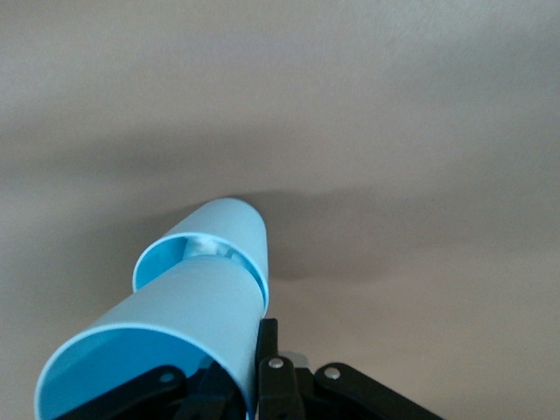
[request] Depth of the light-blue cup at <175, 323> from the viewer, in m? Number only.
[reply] 0.111
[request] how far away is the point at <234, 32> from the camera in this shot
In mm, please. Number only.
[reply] 207
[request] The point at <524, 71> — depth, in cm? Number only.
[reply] 20.5
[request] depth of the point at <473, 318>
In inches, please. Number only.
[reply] 10.7
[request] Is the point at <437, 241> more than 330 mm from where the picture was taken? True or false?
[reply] false
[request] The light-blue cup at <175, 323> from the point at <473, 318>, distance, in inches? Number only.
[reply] 10.0
